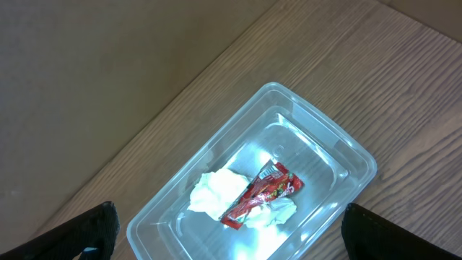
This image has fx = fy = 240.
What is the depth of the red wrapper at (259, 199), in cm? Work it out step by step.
Actual size ≈ 12.2 cm
Opposite edges: (232, 227), (287, 171)
Size in the image = sqrt((287 - 232)^2 + (227 - 171)^2) = 78 px
Distance = focal length * actual size / size in the image = 240 * 12.2 / 78 = 37.5 cm
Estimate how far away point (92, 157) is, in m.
0.463
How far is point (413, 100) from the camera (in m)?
0.384
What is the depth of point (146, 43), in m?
0.370
